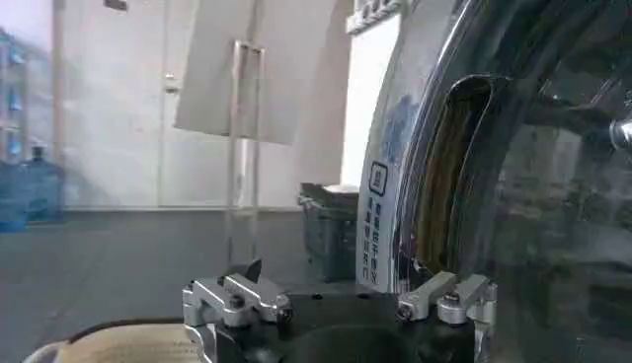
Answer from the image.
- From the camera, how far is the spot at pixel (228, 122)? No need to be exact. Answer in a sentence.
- The distance between the lens and the spot at pixel (228, 122) is 1.3 metres.
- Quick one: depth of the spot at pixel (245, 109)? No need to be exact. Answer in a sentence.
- The z-distance from the camera to the spot at pixel (245, 109) is 1.3 metres.
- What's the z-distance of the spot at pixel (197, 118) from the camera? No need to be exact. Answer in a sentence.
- The picture puts the spot at pixel (197, 118) at a depth of 1.2 metres.
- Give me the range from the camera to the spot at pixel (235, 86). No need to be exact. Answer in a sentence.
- Seen from the camera, the spot at pixel (235, 86) lies at a depth of 1.2 metres.
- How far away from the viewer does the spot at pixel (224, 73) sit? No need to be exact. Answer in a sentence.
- In camera coordinates, the spot at pixel (224, 73) has a depth of 1.2 metres.
